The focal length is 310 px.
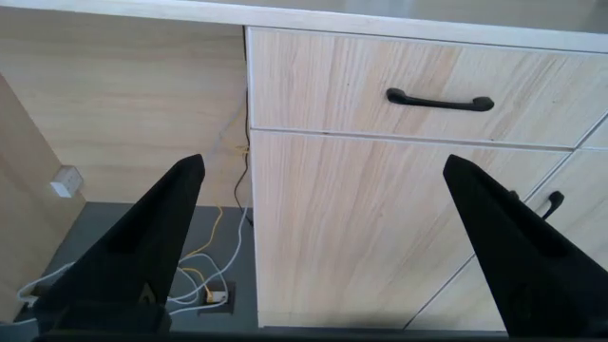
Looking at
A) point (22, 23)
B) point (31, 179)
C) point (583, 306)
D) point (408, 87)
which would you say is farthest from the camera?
point (31, 179)

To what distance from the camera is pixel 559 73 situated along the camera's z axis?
1.177 ft

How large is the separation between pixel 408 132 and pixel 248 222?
0.874 meters

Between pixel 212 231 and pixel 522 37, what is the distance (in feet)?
3.489

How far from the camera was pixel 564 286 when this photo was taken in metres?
0.072

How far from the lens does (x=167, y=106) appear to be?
0.903 m

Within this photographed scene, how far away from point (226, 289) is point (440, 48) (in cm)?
96.3

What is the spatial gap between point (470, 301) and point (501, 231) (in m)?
0.862

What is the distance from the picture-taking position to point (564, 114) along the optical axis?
41.0 cm

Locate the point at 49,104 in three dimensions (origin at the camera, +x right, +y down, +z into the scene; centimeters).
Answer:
(-73.5, -22.3, 89.8)

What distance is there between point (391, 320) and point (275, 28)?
0.879 metres

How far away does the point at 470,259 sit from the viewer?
0.654 meters

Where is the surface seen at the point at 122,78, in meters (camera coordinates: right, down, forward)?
(-0.489, -0.276, 0.837)

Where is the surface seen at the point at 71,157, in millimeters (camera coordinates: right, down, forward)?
(-786, -79, 1053)

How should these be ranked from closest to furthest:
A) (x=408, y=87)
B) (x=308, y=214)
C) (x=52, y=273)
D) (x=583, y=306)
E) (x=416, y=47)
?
(x=583, y=306)
(x=416, y=47)
(x=408, y=87)
(x=308, y=214)
(x=52, y=273)

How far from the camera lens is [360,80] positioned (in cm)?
35.5

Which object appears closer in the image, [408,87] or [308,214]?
[408,87]

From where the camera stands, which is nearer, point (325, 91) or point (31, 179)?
point (325, 91)

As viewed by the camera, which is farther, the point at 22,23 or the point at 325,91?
the point at 22,23

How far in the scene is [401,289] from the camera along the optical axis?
0.753m

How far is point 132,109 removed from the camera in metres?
0.911

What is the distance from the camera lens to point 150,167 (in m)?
1.086

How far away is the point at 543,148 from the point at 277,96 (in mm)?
405
